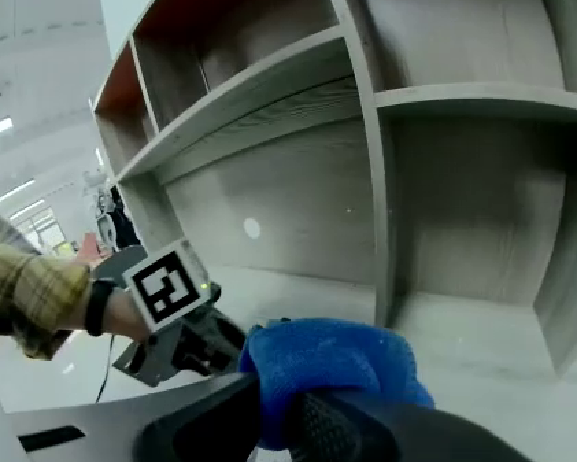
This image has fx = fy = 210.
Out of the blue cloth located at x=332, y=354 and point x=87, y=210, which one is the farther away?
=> Point x=87, y=210, I'd say.
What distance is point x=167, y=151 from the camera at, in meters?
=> I'd estimate 0.406 meters.
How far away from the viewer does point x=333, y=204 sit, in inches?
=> Approximately 13.7 inches.
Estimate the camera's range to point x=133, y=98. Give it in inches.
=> 17.7 inches.
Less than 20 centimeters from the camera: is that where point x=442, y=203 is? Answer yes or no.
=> no
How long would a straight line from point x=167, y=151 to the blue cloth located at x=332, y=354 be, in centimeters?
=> I'd say 48.7 centimeters.
